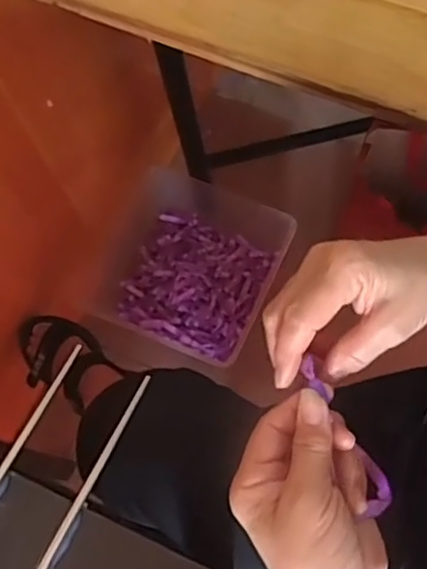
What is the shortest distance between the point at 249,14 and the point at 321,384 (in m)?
0.33

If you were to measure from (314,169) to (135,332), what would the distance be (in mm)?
436

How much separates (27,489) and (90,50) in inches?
27.18

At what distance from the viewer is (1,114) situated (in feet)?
2.57

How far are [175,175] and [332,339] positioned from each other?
2.854 ft

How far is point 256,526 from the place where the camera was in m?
0.33

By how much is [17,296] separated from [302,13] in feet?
2.22

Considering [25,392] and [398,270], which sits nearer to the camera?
[398,270]

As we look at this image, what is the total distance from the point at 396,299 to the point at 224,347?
2.641ft

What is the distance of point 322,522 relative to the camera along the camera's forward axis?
31.1cm

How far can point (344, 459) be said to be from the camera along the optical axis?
34.9 centimetres

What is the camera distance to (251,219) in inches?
45.42

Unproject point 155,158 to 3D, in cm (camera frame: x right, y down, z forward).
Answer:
(-10.7, -25.2, 124.4)

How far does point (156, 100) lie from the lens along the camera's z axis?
117.0cm

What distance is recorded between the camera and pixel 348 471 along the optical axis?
34.6cm

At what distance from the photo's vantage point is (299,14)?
1.648 ft

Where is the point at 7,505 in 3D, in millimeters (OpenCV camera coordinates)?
(-111, 123, 372)

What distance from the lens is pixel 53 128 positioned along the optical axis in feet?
2.95

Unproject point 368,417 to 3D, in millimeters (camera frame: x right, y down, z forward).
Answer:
(138, 116, 526)
